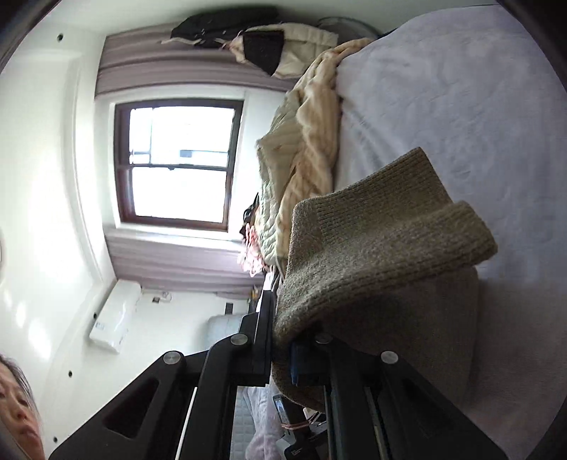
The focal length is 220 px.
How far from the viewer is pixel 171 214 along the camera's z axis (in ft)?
7.191

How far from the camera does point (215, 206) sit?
218.1 centimetres

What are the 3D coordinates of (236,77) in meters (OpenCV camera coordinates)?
(-0.310, -1.222, 1.272)

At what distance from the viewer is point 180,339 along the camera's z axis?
78.74 inches

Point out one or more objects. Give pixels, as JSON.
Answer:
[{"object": "window", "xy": [177, 163]}]

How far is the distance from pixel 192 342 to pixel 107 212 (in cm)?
178.6

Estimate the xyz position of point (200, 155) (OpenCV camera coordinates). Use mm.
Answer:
(-727, -800, 1835)

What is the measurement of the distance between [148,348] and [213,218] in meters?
1.609

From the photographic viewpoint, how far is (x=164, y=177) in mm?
1931

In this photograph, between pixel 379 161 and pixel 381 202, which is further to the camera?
pixel 379 161

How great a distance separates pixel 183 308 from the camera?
2.343 meters

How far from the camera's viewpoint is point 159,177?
192.7 centimetres

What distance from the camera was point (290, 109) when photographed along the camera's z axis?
0.682 m

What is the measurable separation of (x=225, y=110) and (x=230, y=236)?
1.271 metres

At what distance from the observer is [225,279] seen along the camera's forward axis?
2456mm

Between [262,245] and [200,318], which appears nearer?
[262,245]

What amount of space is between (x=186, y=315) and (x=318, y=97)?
2.480 metres

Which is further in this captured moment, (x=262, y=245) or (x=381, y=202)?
(x=262, y=245)
